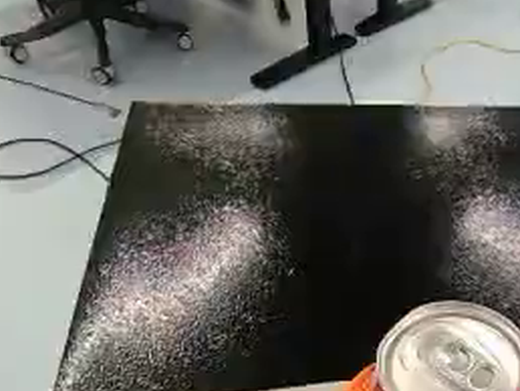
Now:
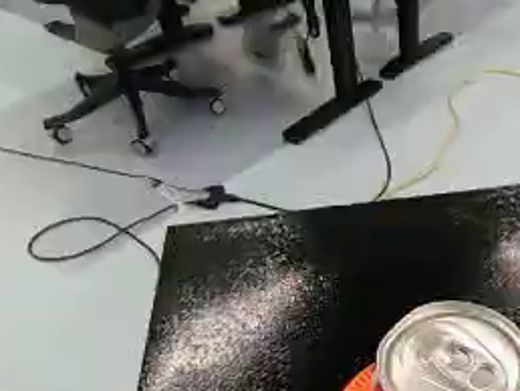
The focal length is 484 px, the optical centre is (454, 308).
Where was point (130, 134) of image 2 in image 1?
[91, 60]
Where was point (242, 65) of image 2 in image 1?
[214, 4]
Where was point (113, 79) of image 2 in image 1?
[77, 3]
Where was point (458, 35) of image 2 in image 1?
[437, 1]
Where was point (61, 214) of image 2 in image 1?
[13, 134]
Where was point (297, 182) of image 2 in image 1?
hidden
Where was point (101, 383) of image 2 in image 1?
[49, 301]
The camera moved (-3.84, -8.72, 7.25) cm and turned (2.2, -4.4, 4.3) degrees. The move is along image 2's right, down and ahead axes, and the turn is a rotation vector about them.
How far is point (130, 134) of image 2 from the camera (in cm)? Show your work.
In image 1: (91, 60)
Lens distortion: too large to triangulate
Depth by eye ≈ 190.2 cm
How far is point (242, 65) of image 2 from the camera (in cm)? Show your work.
In image 1: (214, 4)
Lens distortion: small
Corrected for the turn = (214, 4) rotated by (-2.2, 4.4, -4.3) degrees = (243, 56)
Shift in y = 56 − 65 = -9 px, too small to triangulate
Depth by eye ≈ 233.9 cm
